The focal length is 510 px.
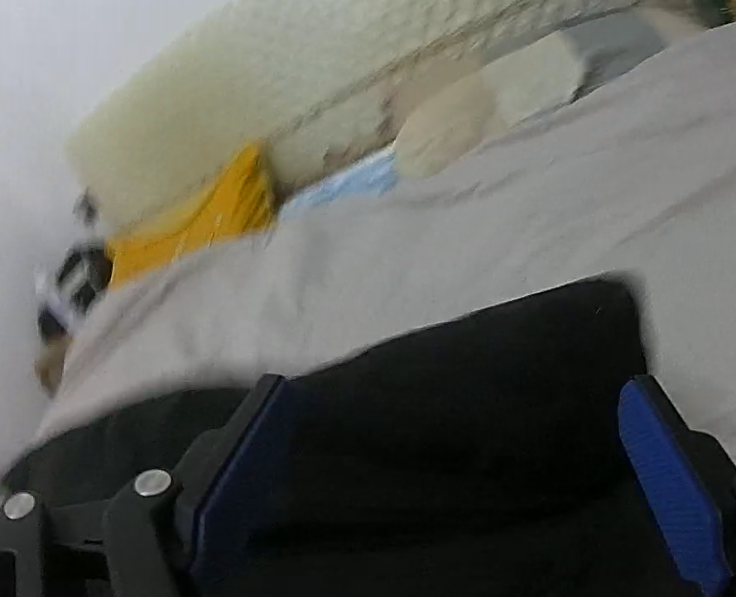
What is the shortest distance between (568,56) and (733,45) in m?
0.309

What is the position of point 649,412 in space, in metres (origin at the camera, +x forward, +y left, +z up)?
(0.091, -0.056, -0.025)

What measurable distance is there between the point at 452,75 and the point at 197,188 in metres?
0.775

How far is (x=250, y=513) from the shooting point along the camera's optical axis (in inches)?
3.53

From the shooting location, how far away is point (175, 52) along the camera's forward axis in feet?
3.771

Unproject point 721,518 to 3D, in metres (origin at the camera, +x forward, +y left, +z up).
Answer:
(0.059, -0.052, -0.036)

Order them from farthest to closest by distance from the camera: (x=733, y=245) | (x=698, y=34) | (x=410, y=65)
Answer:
(x=410, y=65) → (x=698, y=34) → (x=733, y=245)

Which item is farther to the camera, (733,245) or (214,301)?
(214,301)

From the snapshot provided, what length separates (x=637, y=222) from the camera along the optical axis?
0.475 metres

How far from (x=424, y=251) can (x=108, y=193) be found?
1.180 meters

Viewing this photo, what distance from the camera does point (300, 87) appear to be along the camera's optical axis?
116.4 cm

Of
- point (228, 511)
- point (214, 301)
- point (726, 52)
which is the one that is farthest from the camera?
point (214, 301)

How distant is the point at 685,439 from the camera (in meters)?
0.079

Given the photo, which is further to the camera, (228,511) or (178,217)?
(178,217)

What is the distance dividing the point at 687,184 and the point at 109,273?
5.397 ft

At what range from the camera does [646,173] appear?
20.34 inches

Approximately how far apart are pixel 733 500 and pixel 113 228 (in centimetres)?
169.5

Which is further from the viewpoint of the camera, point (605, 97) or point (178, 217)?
point (178, 217)

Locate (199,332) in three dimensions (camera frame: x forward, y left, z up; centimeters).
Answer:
(89.4, 30.9, -6.6)

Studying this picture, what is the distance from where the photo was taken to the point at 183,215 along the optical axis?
133.0 centimetres

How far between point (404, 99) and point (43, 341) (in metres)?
1.502

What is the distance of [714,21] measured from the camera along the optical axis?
88.0 centimetres

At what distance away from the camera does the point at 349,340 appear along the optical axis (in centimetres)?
63.7
